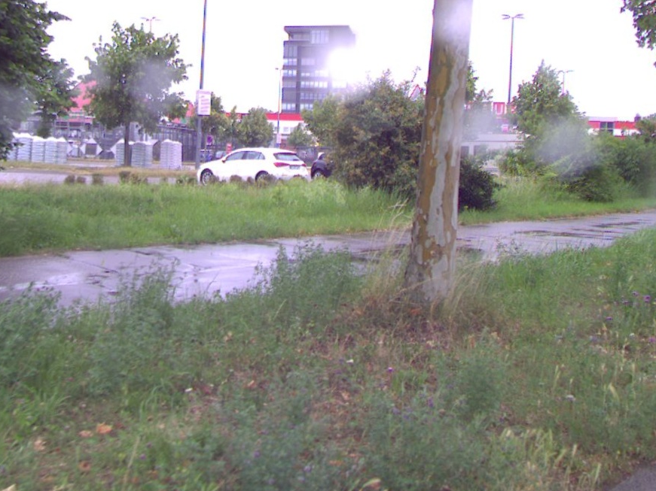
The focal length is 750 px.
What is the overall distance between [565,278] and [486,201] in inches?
466

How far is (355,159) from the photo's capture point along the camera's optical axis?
18.5 metres

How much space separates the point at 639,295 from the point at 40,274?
6.21 m

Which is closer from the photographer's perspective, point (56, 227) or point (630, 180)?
point (56, 227)

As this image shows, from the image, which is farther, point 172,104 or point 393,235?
point 172,104

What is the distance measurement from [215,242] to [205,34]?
26724 mm

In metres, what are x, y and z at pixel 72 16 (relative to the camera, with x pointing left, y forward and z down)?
(3.37, 9.30, -2.90)

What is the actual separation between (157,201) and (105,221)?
3.84 metres

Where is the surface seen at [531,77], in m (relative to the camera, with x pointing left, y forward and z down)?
(-10.24, 39.40, -8.32)

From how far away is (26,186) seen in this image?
650 inches

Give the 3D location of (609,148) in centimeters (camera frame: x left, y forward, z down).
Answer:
(-899, 2558, -311)

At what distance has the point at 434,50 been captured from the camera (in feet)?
18.0

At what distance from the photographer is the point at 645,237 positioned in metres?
13.6

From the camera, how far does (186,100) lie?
3656 cm

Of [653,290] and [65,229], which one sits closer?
[653,290]

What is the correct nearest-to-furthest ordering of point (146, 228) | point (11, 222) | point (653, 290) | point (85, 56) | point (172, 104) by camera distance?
point (653, 290)
point (11, 222)
point (146, 228)
point (85, 56)
point (172, 104)

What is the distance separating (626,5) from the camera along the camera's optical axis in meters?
18.4

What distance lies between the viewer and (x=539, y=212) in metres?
19.7

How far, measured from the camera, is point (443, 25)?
544 centimetres

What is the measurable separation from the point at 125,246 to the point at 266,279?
350 centimetres

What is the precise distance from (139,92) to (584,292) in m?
32.6

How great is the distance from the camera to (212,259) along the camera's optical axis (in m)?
9.81

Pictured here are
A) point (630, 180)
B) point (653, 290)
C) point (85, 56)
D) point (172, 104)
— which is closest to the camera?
point (653, 290)
